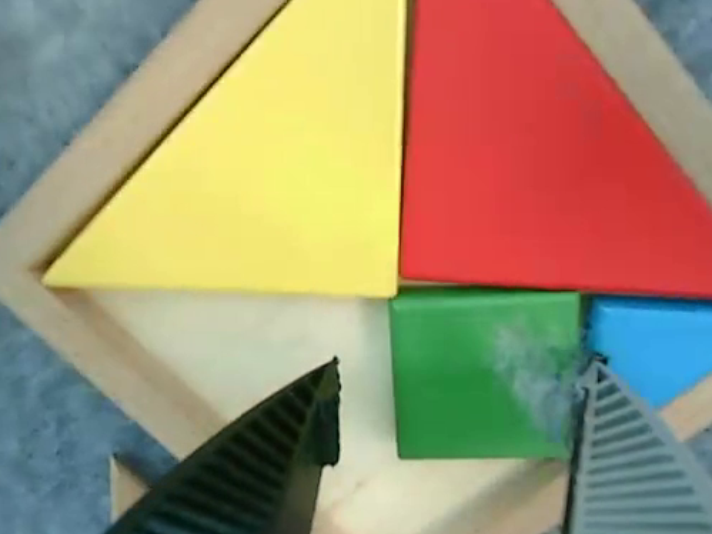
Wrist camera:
The green square seen at <470, 404> is at a depth of 124 mm.
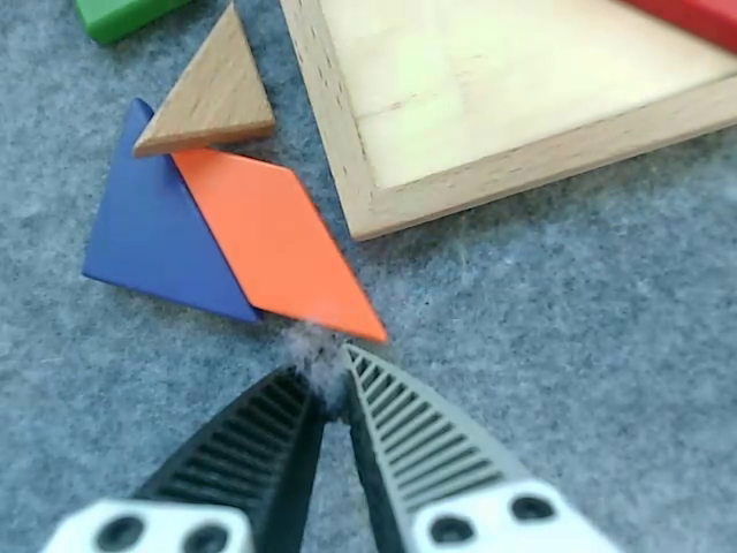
The large blue triangle seen at <151, 242> is at a depth of 129 mm.
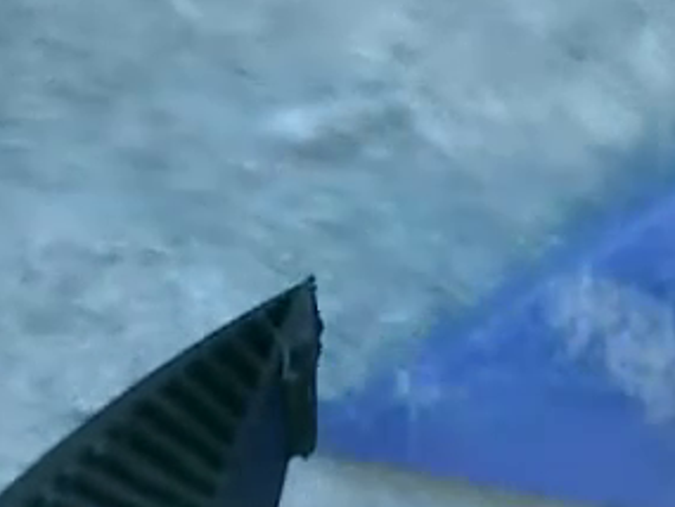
Pixel <150, 475> is at a depth of 100 mm.
